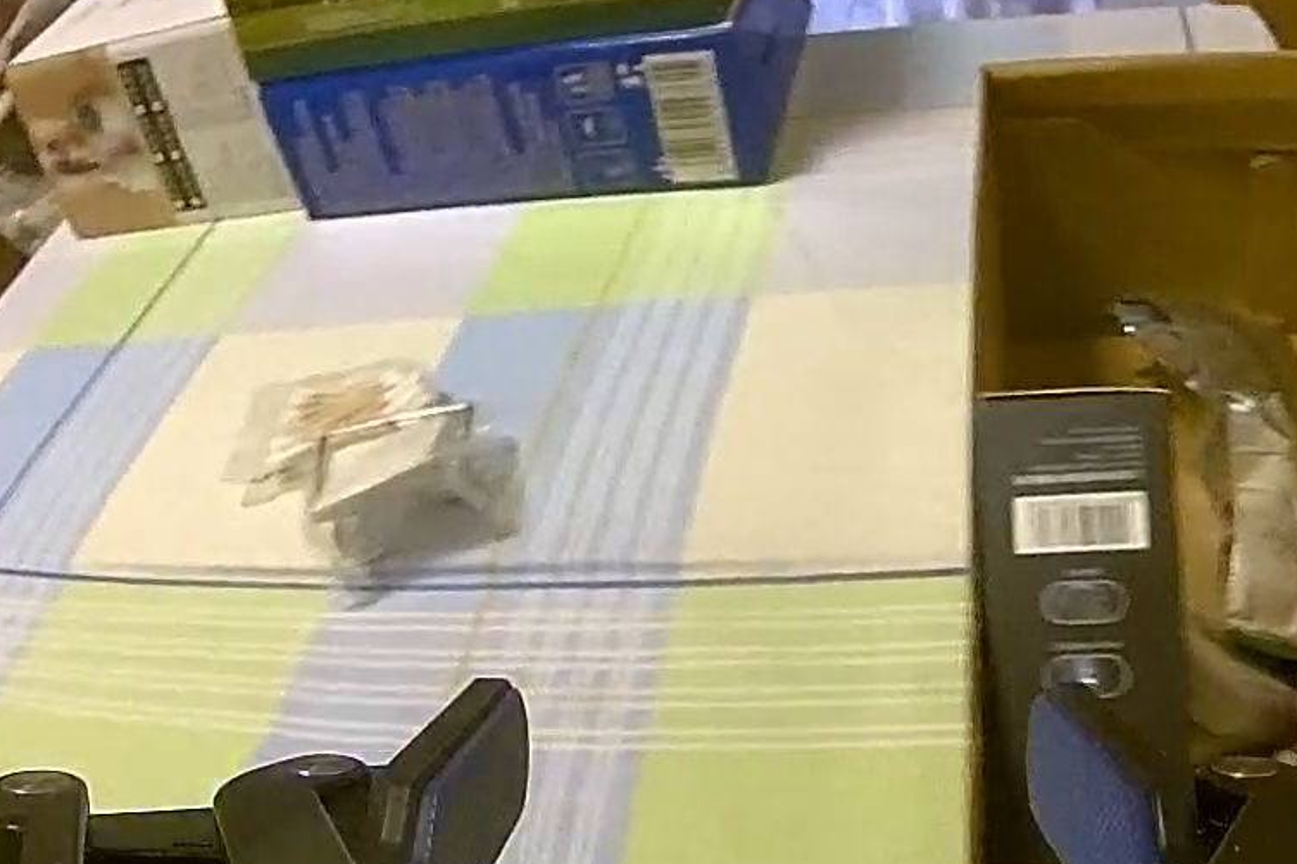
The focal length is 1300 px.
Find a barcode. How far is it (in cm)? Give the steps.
Location: (1042, 525)
Edges: (1013, 526), (1150, 520)
Size in the image = sqrt((1150 - 1013)^2 + (526 - 520)^2) = 137 px
Real size ≈ 3.0 cm
Depth = focal length * real size / size in the image = 1300 * 3.0 / 137 = 28.5 cm
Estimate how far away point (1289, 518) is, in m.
0.38
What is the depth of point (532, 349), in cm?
59.9
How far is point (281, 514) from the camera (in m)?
0.53
